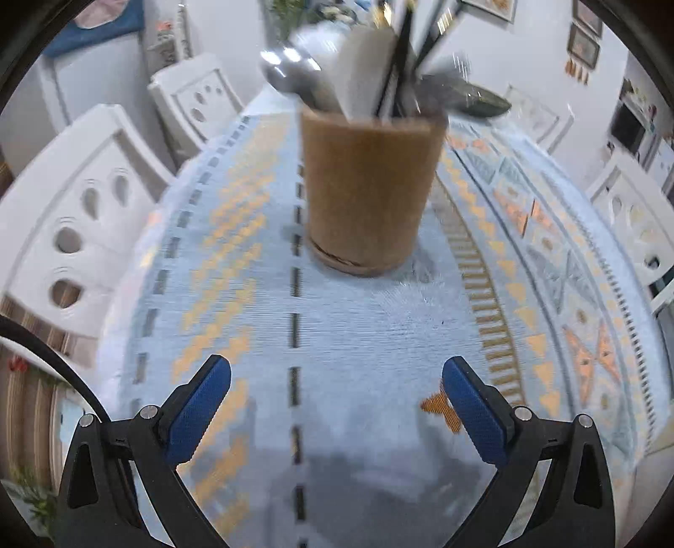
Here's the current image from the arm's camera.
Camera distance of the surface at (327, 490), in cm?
Estimated at 11.9 cm.
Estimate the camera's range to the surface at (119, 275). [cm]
Its depth is about 25.7 cm.
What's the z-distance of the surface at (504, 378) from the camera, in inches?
The camera is 6.1 in from the surface at (504, 378).
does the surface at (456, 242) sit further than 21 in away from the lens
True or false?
false
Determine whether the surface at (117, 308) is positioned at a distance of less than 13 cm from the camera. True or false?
false
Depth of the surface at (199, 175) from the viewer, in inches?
The depth is 11.4 in.
